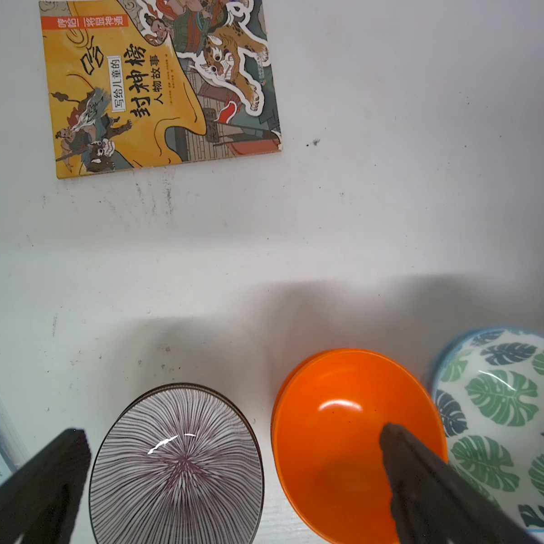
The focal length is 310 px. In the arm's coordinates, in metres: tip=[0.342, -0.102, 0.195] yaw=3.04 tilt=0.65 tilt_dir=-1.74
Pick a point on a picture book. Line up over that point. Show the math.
Picture book: pixel (160, 78)
Going straight down, the gripper lands at: (225, 366)
Offset right in the image ≈ -0.068 m
Offset up in the image ≈ 0.273 m
Image right, in the arm's axes = (cos(yaw), sin(yaw)) = (cos(3.04), sin(3.04)) = (-0.995, 0.101)
Image up, in the arm's axes = (-sin(yaw), cos(yaw)) = (-0.101, -0.995)
Move = offset right * image right + offset up * image up = -0.068 * (-0.995, 0.101) + 0.273 * (-0.101, -0.995) = (0.040, -0.279) m
Goal = tip + move = (0.342, -0.102) + (0.040, -0.279) = (0.382, -0.381) m
Distance to move = sqrt(0.040^2 + (-0.279)^2) = 0.282 m
Lined up before the move (within 0.02 m)? 0.282 >= 0.02, so no
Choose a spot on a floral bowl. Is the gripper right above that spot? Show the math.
Floral bowl: pixel (517, 397)
Going straight down, the gripper lands at: (225, 366)
Offset right in the image ≈ 0.236 m
Offset up in the image ≈ -0.020 m
Image right, in the arm's axes = (cos(yaw), sin(yaw)) = (cos(3.04), sin(3.04)) = (-0.995, 0.101)
Image up, in the arm's axes = (-sin(yaw), cos(yaw)) = (-0.101, -0.995)
Move = offset right * image right + offset up * image up = 0.236 * (-0.995, 0.101) + (-0.020) * (-0.101, -0.995) = (-0.233, 0.044) m
Goal = tip + move = (0.342, -0.102) + (-0.233, 0.044) = (0.109, -0.058) m
Distance to move = sqrt((-0.233)^2 + 0.044^2) = 0.237 m
Lined up (within 0.02 m)? 0.237 >= 0.02, so no
